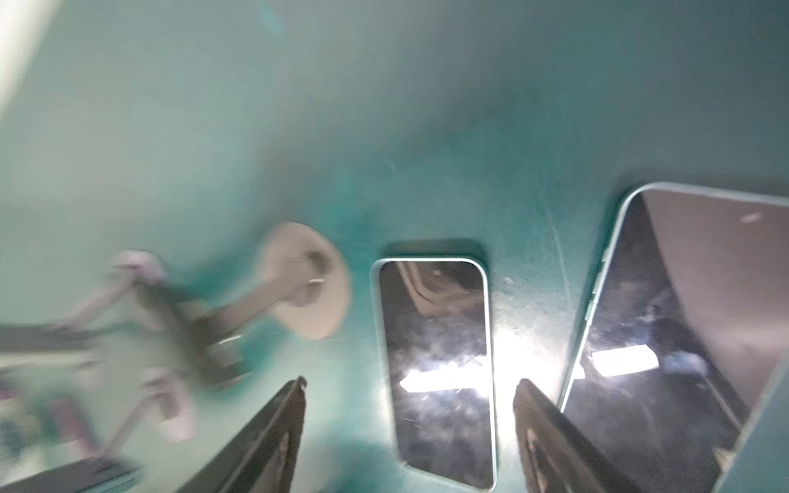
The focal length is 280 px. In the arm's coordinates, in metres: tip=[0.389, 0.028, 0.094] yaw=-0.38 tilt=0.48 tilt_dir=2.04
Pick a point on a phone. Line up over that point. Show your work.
Phone: pixel (431, 291)
Spot straight below the gripper: (456, 305)
Gap right in the image ≈ -0.016 m
Gap up in the image ≈ 0.007 m
Image right, in the arm's axes = (cos(yaw), sin(yaw)) = (cos(-0.38), sin(-0.38)) = (0.929, -0.371)
Image up, in the arm's axes = (-sin(yaw), cos(yaw)) = (0.371, 0.929)
Move = gap right × image right + gap up × image up = -0.016 × (0.929, -0.371) + 0.007 × (0.371, 0.929) = (-0.012, 0.012) m
Goal = tip + move = (0.389, 0.028) + (-0.012, 0.012) = (0.377, 0.040) m
Length of the move = √((-0.012)² + 0.012²) = 0.017 m
Lined up before moving (within 0.02 m)? 0.017 < 0.02, so yes
